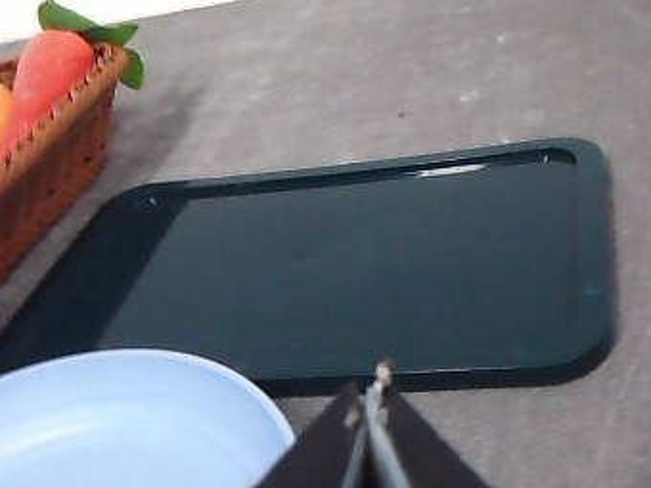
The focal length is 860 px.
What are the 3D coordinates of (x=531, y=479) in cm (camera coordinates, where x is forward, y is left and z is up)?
(26.3, -6.3, -7.2)

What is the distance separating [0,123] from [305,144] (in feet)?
0.580

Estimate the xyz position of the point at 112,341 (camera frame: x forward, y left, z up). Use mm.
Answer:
(383, 93, -43)

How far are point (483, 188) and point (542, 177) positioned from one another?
2.8cm

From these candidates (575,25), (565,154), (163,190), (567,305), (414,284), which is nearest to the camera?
(567,305)

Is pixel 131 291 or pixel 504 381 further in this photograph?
pixel 131 291

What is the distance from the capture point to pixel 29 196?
0.456 metres

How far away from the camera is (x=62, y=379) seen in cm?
33.6

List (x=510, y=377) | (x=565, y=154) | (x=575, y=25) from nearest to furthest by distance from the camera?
(x=510, y=377) → (x=565, y=154) → (x=575, y=25)

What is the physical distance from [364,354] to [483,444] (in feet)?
0.213

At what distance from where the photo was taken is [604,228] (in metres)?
0.350

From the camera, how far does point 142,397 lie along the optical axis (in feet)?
1.074

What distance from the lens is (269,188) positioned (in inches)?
18.33

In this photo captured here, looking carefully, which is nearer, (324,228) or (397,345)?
(397,345)

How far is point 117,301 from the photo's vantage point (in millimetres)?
409

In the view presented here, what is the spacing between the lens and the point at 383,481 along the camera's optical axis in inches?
4.16

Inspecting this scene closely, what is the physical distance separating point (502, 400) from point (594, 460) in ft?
0.130

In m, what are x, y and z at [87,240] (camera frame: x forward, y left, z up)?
(0.463, 0.125, 0.002)

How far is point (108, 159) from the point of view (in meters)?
0.564

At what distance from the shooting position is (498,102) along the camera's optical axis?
0.485m

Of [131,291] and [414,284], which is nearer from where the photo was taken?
[414,284]

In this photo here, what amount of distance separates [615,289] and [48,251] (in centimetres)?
29.9

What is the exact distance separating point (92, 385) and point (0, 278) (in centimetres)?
14.3
